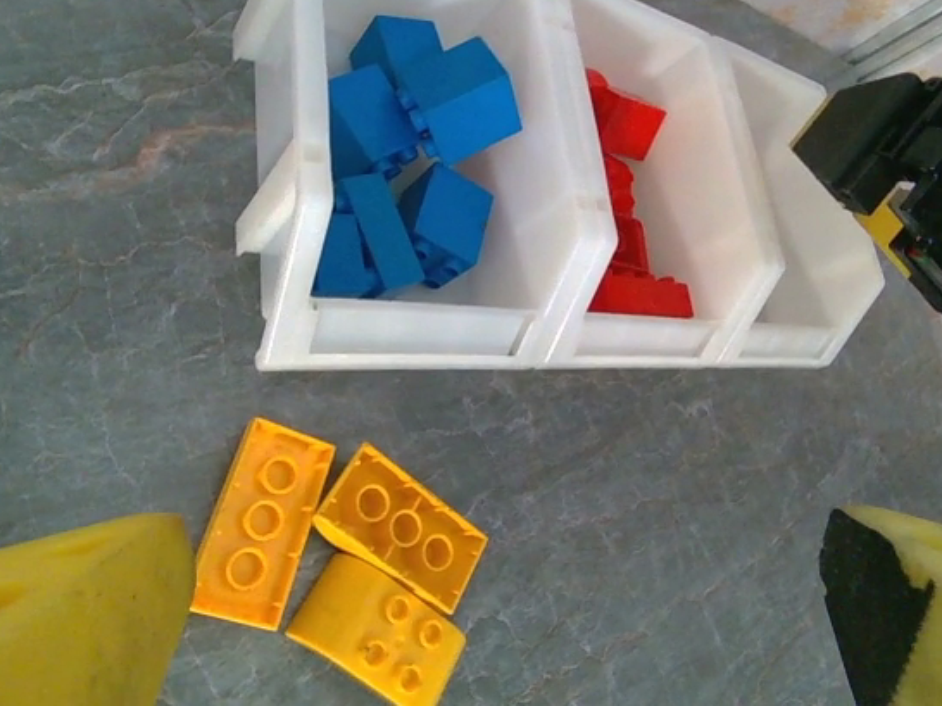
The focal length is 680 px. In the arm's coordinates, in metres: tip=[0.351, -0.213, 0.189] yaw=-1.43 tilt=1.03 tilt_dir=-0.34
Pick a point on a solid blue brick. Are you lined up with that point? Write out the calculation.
Solid blue brick: at (442, 206)
Going straight down, the gripper lands at: (188, 569)
Error right in the picture ≈ 0.070 m
Error up in the picture ≈ 0.144 m
Picture right, in the arm's axes = (cos(yaw), sin(yaw)) = (cos(-1.43), sin(-1.43)) = (0.140, -0.990)
Picture up, in the arm's axes = (-sin(yaw), cos(yaw)) = (0.990, 0.140)
Move = error right * picture right + error up * picture up = 0.070 * (0.140, -0.990) + 0.144 * (0.990, 0.140) = (0.152, -0.049) m
Target = tip + move = (0.351, -0.213) + (0.152, -0.049) = (0.503, -0.262) m
Distance to move = sqrt(0.152^2 + (-0.049)^2) = 0.160 m
Lined up (within 0.02 m)? 0.160 >= 0.02, so no
